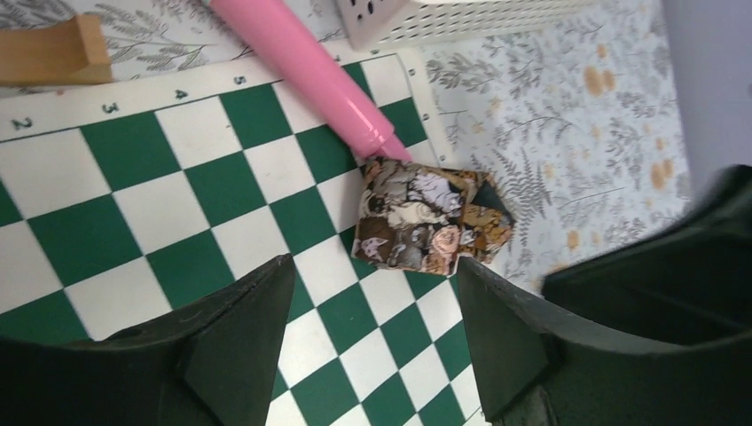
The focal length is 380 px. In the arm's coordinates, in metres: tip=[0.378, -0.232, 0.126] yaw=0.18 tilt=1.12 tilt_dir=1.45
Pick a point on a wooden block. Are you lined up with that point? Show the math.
Wooden block: at (56, 55)
Where the gripper would land if lowered vertically: (280, 270)
Error right in the picture ≈ -0.122 m
Error up in the picture ≈ 0.102 m
Picture right, in the arm's axes = (cos(yaw), sin(yaw)) = (cos(0.18), sin(0.18)) = (0.984, 0.179)
Picture up, in the arm's axes = (-sin(yaw), cos(yaw)) = (-0.179, 0.984)
Move = error right × picture right + error up × picture up = -0.122 × (0.984, 0.179) + 0.102 × (-0.179, 0.984) = (-0.138, 0.079) m
Goal = tip + move = (0.378, -0.232) + (-0.138, 0.079) = (0.240, -0.153) m
Length of the move = √((-0.138)² + 0.079²) = 0.159 m
Lined up (within 0.02 m)? 0.159 ≥ 0.02, so no
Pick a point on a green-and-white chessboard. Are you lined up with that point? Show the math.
Green-and-white chessboard: at (178, 177)
Where the gripper would land if lowered vertically: (280, 270)
Error right in the picture ≈ -0.063 m
Error up in the picture ≈ 0.052 m
Picture right, in the arm's axes = (cos(yaw), sin(yaw)) = (cos(0.18), sin(0.18)) = (0.984, 0.179)
Picture up, in the arm's axes = (-sin(yaw), cos(yaw)) = (-0.179, 0.984)
Move = error right × picture right + error up × picture up = -0.063 × (0.984, 0.179) + 0.052 × (-0.179, 0.984) = (-0.071, 0.040) m
Goal = tip + move = (0.378, -0.232) + (-0.071, 0.040) = (0.307, -0.192) m
Length of the move = √((-0.071)² + 0.040²) = 0.081 m
Lined up (within 0.02 m)? 0.081 ≥ 0.02, so no
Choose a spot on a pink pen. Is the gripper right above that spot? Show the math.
Pink pen: at (262, 19)
Where the gripper would land if lowered vertically: (280, 270)
Error right in the picture ≈ -0.030 m
Error up in the picture ≈ 0.143 m
Picture right, in the arm's axes = (cos(yaw), sin(yaw)) = (cos(0.18), sin(0.18)) = (0.984, 0.179)
Picture up, in the arm's axes = (-sin(yaw), cos(yaw)) = (-0.179, 0.984)
Move = error right × picture right + error up × picture up = -0.030 × (0.984, 0.179) + 0.143 × (-0.179, 0.984) = (-0.055, 0.135) m
Goal = tip + move = (0.378, -0.232) + (-0.055, 0.135) = (0.323, -0.097) m
Length of the move = √((-0.055)² + 0.135²) = 0.146 m
Lined up (within 0.02 m)? 0.146 ≥ 0.02, so no
